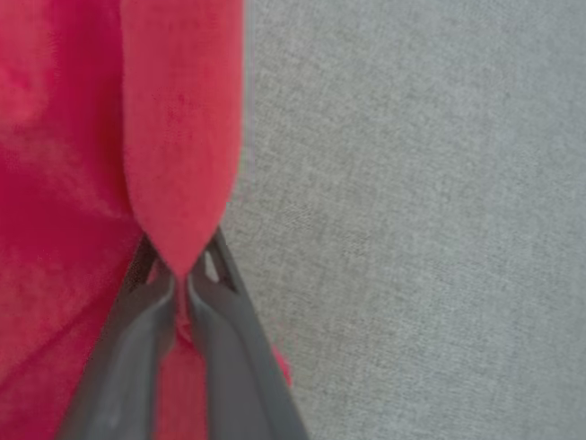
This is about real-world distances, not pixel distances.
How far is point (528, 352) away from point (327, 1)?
0.554 ft

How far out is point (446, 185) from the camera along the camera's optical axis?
197 mm

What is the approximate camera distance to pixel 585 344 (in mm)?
228

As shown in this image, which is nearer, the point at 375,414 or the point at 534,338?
the point at 375,414

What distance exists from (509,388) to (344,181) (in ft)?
0.369

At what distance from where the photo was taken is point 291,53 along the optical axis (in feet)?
0.557

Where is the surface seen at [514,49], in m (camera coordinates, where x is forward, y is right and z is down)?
(0.231, 0.103, -0.081)

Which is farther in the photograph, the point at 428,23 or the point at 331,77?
the point at 428,23

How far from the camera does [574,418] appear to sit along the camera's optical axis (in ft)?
0.724

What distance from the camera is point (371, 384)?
172 millimetres

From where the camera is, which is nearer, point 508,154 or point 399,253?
point 399,253

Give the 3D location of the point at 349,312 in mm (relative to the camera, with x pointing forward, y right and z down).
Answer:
(170, 20, 34)

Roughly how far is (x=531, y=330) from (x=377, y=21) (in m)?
0.146

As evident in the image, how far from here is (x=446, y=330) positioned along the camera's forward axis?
0.620 ft

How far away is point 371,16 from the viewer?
0.191m

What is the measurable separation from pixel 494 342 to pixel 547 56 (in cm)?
14.5

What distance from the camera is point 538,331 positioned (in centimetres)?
21.3

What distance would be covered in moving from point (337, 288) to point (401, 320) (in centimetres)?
3.0

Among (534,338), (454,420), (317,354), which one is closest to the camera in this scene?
(317,354)

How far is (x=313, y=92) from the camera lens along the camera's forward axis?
172 mm

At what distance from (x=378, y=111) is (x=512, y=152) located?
2.85 inches

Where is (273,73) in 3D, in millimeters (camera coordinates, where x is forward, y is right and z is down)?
(165, -8, -55)

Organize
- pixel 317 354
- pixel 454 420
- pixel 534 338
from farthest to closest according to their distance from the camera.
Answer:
pixel 534 338 > pixel 454 420 > pixel 317 354
